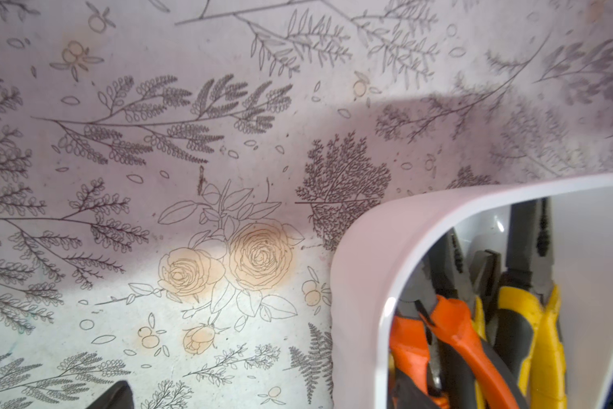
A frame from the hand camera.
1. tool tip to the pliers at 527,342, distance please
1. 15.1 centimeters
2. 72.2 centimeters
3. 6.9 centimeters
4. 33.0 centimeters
1
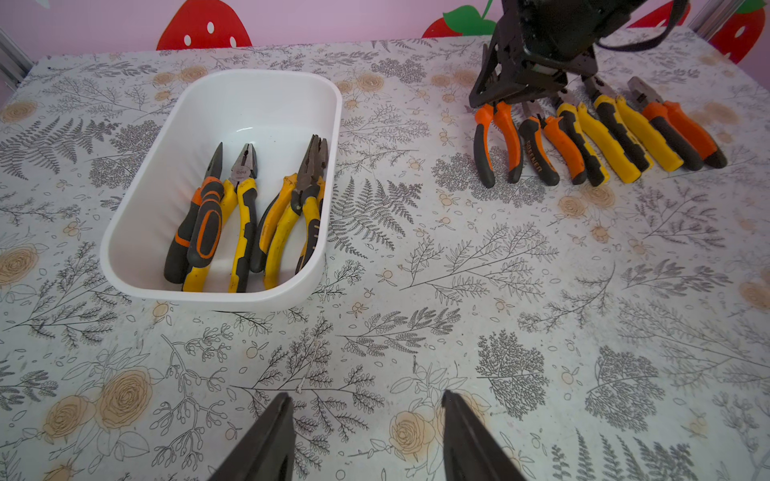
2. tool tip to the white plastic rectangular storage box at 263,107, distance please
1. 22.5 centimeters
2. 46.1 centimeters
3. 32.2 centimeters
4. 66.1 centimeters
3
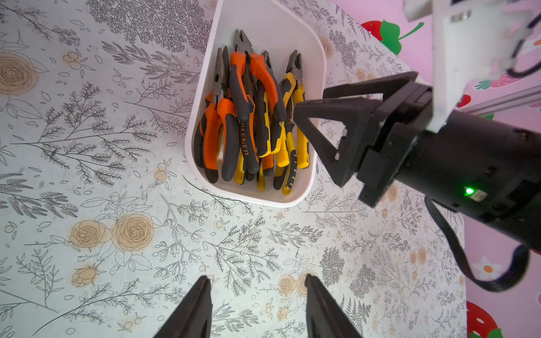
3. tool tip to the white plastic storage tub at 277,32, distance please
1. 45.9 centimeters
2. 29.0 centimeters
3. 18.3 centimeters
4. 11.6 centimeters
2
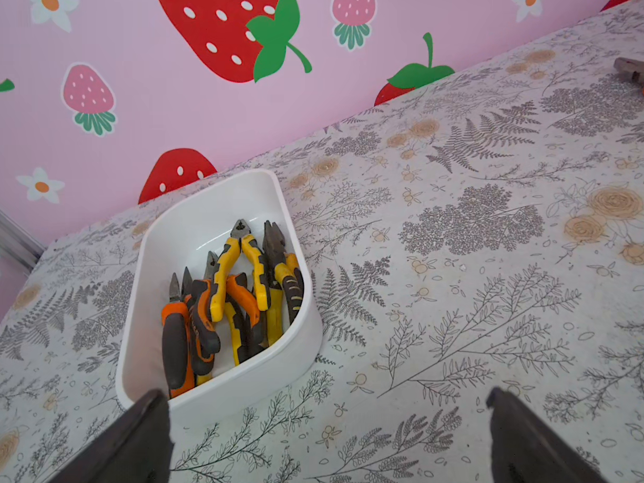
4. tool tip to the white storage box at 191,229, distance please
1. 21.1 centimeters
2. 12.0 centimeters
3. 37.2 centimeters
3
